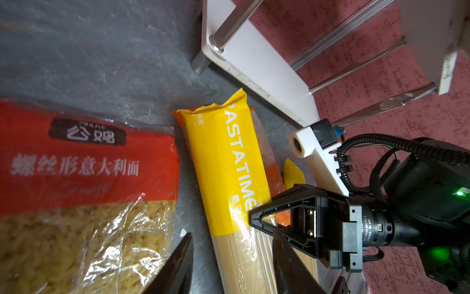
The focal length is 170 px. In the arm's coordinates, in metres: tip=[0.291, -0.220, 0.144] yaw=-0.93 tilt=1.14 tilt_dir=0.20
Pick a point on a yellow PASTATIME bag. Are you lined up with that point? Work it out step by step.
Yellow PASTATIME bag: pixel (234, 188)
Where the gripper would land if lowered straight down: (159, 242)
Error right in the image ≈ 0.060 m
Error up in the image ≈ 0.052 m
Image right, in the arm's axes = (cos(yaw), sin(yaw)) = (cos(-0.93), sin(-0.93)) = (0.598, -0.802)
Image up, in the arm's axes = (-sin(yaw), cos(yaw)) = (0.802, 0.598)
Move = error right × image right + error up × image up = 0.060 × (0.598, -0.802) + 0.052 × (0.802, 0.598) = (0.078, -0.017) m
Target = tip + move = (0.291, -0.220) + (0.078, -0.017) = (0.369, -0.237) m
Distance to move = √(0.078² + (-0.017)²) = 0.080 m
Lined up (within 0.02 m)? 0.080 ≥ 0.02, so no
